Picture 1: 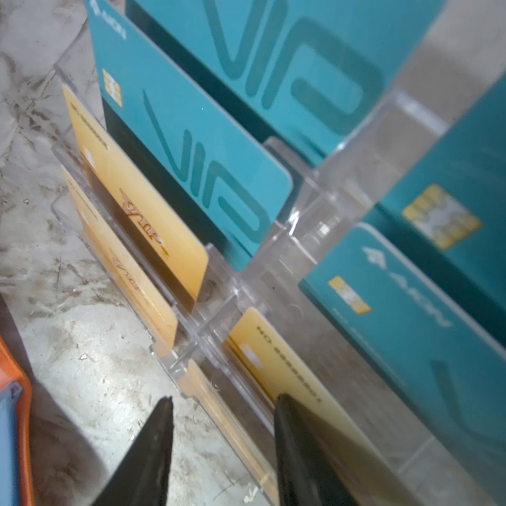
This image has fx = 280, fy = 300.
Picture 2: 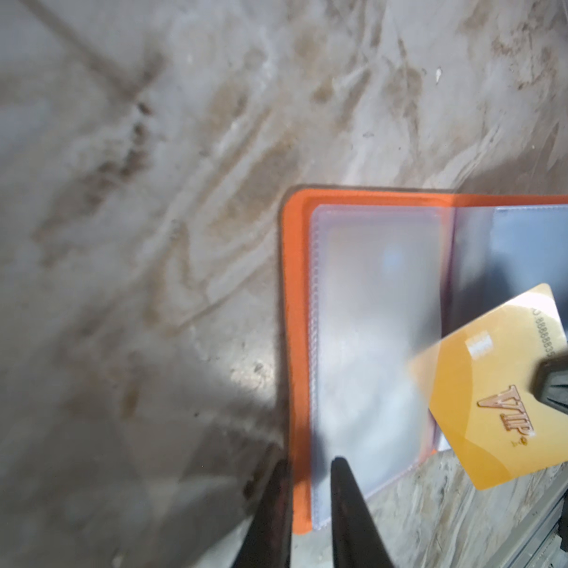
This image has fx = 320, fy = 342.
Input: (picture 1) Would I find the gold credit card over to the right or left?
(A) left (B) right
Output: A
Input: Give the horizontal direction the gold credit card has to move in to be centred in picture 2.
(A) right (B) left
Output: B
